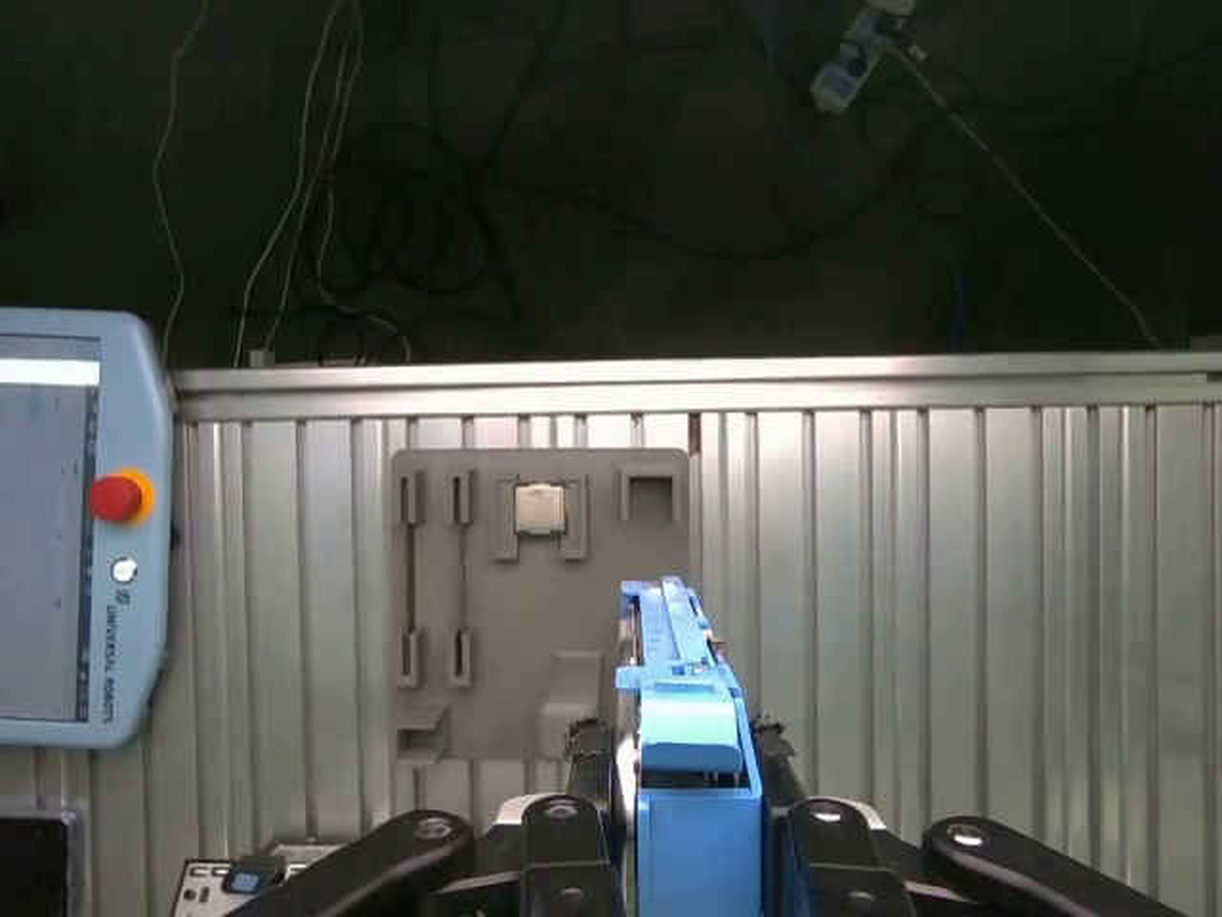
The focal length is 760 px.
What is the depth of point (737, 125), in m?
1.346
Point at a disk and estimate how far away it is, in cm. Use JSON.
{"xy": [674, 673], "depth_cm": 15.9}
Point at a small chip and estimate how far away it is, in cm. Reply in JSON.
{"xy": [539, 507], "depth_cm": 51.2}
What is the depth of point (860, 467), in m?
0.528
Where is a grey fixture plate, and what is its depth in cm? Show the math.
Location: (539, 595)
Edges: (536, 449), (536, 767)
Span in pixels = 767 - 449 = 318 px
Real span ≈ 22.4 cm
Distance = focal length * real span / span in pixels = 760 * 22.4 / 318 = 53.5 cm
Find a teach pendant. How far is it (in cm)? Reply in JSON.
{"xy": [58, 535], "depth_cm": 50.4}
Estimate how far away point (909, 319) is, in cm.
135.6
